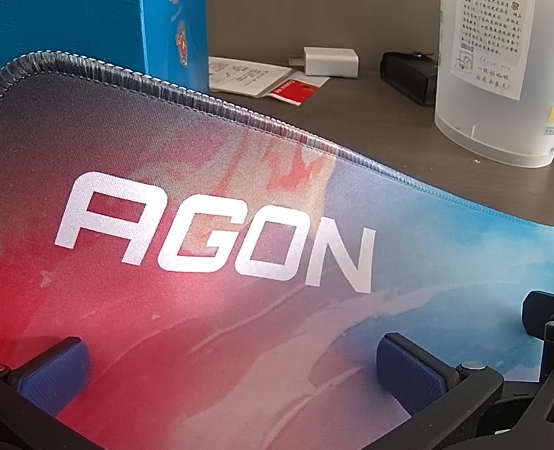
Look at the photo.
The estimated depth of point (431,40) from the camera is 15 in.
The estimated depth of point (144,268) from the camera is 5 in.
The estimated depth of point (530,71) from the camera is 10 in.
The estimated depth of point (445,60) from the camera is 11 in.
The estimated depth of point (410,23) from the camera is 15 in.
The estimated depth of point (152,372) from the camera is 6 in.
